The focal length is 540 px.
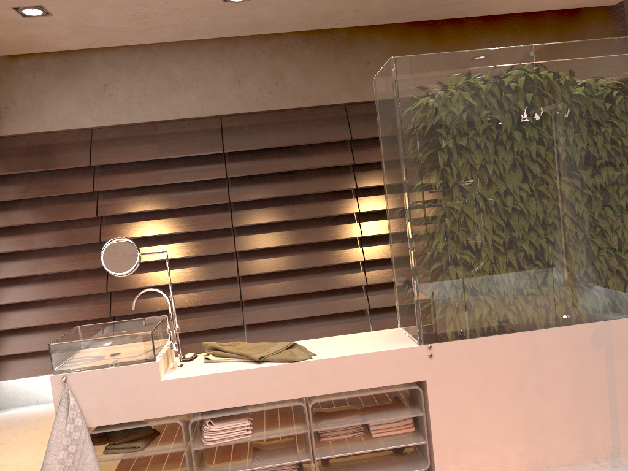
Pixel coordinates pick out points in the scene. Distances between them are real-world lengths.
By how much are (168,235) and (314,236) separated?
1.13 metres

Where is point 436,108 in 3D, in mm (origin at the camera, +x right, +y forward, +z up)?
(507, 2242, 522)

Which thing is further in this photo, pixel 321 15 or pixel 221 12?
pixel 321 15

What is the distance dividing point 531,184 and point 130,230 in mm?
2919

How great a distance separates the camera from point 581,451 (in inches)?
93.6

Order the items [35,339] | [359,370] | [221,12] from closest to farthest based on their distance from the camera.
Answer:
1. [359,370]
2. [221,12]
3. [35,339]

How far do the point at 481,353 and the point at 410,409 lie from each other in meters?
0.39

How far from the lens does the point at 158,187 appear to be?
4158 millimetres

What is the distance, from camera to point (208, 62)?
13.5 ft

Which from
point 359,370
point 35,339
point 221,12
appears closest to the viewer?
point 359,370

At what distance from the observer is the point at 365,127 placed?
423cm

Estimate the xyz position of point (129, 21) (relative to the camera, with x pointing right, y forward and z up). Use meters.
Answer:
(-1.15, 3.38, 1.33)

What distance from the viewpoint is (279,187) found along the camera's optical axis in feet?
13.7

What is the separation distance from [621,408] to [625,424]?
74 mm

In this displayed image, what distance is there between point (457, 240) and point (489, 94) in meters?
0.62

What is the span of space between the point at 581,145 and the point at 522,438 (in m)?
1.28

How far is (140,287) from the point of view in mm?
4101

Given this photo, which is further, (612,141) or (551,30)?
(551,30)

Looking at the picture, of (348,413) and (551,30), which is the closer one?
(348,413)

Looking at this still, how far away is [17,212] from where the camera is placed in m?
4.03

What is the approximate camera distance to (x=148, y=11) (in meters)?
3.26

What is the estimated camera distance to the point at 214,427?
87.7 inches

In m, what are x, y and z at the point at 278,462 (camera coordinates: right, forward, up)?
(-0.15, 2.27, -0.95)
